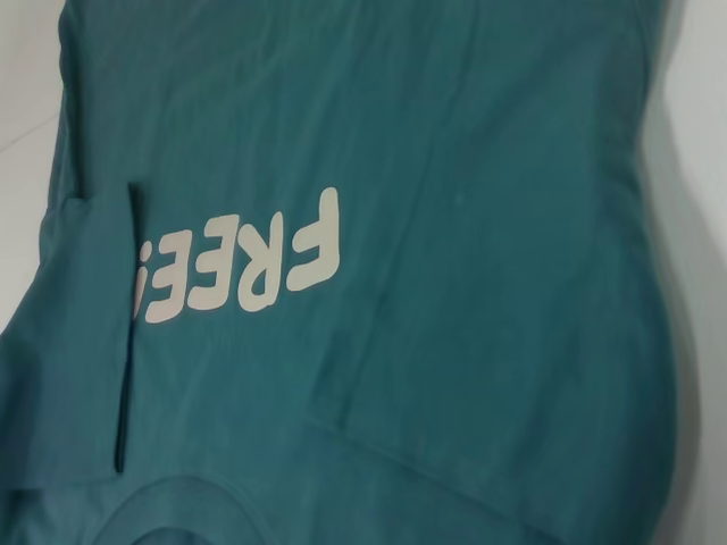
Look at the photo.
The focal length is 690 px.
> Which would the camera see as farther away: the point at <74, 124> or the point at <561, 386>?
The point at <74, 124>.
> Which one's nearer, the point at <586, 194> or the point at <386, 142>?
The point at <586, 194>.
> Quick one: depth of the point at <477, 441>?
About 241 mm.
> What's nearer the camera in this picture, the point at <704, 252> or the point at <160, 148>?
The point at <704, 252>.
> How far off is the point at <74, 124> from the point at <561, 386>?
About 462 mm.
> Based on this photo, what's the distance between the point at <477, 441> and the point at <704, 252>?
About 96 mm.
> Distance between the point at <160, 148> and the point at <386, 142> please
About 201 mm.
